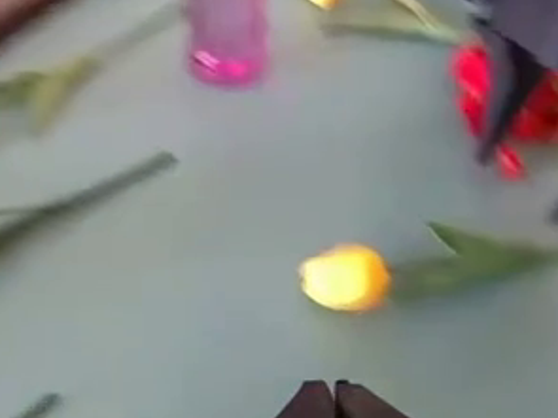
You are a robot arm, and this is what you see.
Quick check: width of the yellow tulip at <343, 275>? 4.9 centimeters
